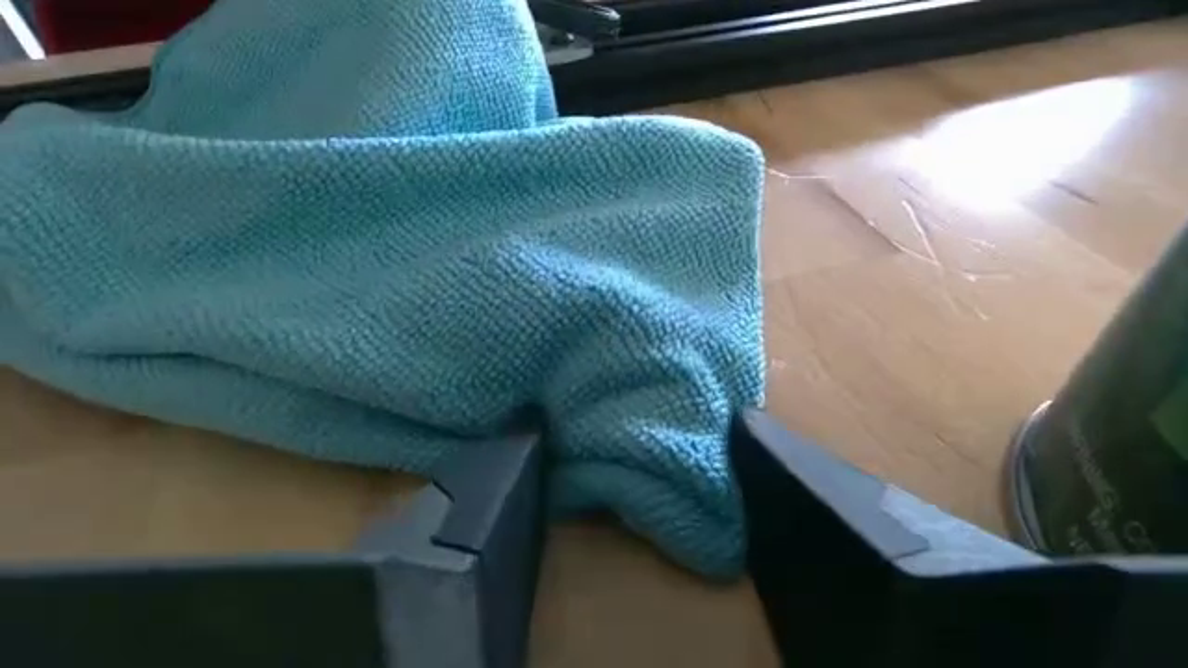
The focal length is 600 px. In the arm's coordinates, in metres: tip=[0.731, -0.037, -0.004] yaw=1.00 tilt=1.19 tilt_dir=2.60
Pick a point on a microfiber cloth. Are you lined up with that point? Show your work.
Microfiber cloth: pixel (388, 279)
Going straight down, the gripper lands at: (653, 435)
Offset right in the picture ≈ -0.047 m
Offset up in the picture ≈ 0.019 m
Picture right, in the arm's axes = (cos(yaw), sin(yaw)) = (cos(1.00), sin(1.00)) = (0.540, 0.841)
Picture up, in the arm's axes = (-sin(yaw), cos(yaw)) = (-0.841, 0.540)
Move = offset right × picture right + offset up × picture up = -0.047 × (0.540, 0.841) + 0.019 × (-0.841, 0.540) = (-0.041, -0.029) m
Target = tip + move = (0.731, -0.037) + (-0.041, -0.029) = (0.690, -0.066) m
Distance to move = √((-0.041)² + (-0.029)²) = 0.050 m
Lined up (within 0.02 m)? 0.050 ≥ 0.02, so no
